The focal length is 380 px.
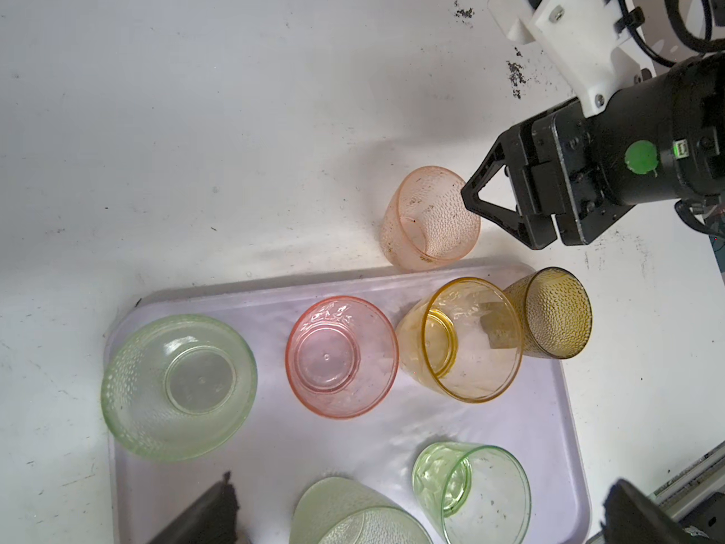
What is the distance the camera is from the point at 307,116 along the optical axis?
36.5cm

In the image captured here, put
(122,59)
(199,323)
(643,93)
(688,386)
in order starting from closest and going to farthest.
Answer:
(643,93)
(199,323)
(122,59)
(688,386)

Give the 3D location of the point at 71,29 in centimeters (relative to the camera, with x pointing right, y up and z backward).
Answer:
(-21.7, 17.2, -33.1)

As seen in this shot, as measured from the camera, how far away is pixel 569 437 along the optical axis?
1.175ft

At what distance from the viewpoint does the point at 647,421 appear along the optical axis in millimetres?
396

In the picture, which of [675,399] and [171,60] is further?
[675,399]

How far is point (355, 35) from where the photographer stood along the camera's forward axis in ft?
1.30

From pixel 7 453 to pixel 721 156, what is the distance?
1.366ft

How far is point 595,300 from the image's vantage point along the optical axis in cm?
41.2

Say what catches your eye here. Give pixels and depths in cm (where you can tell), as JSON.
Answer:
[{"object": "lilac tray", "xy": [378, 421], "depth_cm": 32.2}, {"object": "peach glass", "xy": [430, 220]}]

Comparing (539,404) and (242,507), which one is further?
(539,404)

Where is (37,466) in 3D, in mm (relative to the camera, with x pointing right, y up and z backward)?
(-201, -115, -269)

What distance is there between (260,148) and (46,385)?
21.7 centimetres

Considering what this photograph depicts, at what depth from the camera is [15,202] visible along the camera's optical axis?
298mm

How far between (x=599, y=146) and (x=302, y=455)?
11.22 inches

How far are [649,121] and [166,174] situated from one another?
328 mm

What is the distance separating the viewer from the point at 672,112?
151 mm

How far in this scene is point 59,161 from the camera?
0.31 meters
